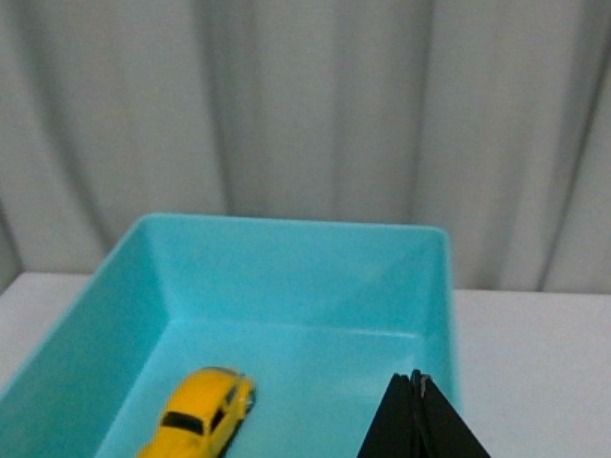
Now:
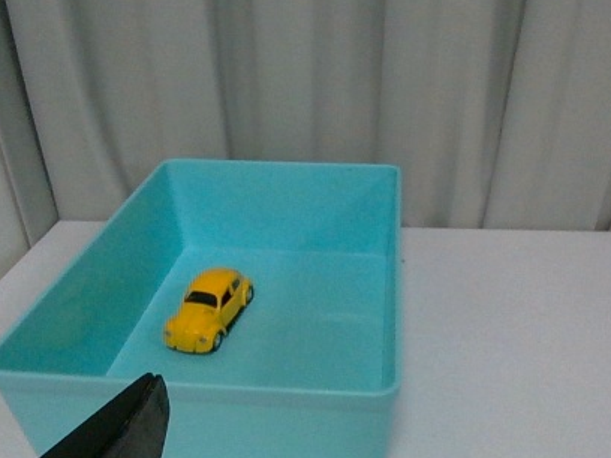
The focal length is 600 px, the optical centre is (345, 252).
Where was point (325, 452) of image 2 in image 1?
out of view
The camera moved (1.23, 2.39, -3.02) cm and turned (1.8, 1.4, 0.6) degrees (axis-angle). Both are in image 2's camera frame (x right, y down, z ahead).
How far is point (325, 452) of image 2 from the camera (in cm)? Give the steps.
Match in image 1: out of view, so can't triangulate
Estimated depth ≈ 35.3 cm
